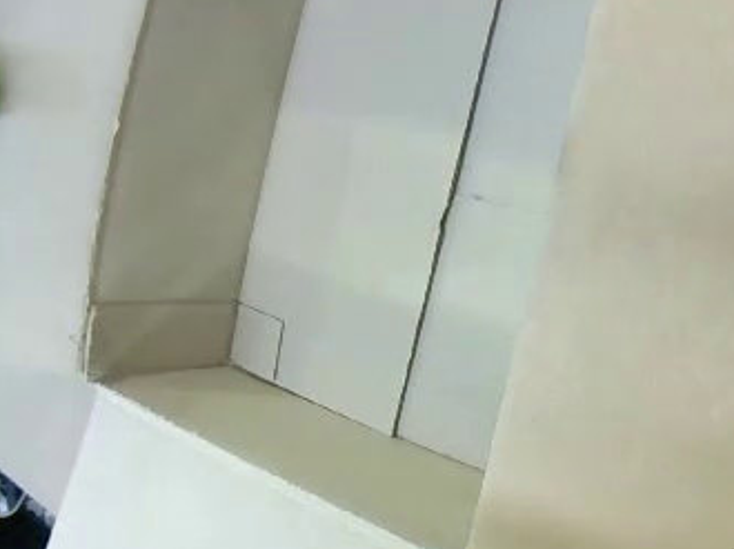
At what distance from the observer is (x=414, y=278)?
15.28 inches

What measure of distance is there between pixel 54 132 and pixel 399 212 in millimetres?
171

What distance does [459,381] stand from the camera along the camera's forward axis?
1.224ft

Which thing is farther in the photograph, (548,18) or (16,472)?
(16,472)

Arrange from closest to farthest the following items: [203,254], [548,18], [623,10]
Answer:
[623,10] → [548,18] → [203,254]

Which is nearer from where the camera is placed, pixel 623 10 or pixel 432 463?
pixel 623 10

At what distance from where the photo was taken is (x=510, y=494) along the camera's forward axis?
20.0cm

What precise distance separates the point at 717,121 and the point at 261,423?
25.4 centimetres

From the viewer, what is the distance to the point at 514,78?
14.21 inches

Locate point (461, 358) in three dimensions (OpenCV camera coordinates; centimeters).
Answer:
(4.4, 3.9, 37.3)

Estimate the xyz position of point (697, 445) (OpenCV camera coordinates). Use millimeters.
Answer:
(83, 43, 188)

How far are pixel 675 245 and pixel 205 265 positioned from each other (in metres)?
0.29

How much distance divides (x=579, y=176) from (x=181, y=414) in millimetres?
237

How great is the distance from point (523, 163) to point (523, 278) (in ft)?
0.17

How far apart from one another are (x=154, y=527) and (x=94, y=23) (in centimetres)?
23.0

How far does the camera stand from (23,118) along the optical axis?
13.86 inches

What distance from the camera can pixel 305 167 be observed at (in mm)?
430

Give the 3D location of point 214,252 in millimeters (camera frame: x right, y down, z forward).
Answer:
(-83, -13, 432)

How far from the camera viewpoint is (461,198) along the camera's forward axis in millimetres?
376

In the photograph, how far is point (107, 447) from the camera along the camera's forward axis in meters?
0.37

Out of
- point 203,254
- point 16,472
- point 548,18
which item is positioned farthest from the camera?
point 16,472

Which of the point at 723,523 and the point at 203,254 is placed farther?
the point at 203,254

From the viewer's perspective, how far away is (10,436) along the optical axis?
0.62m
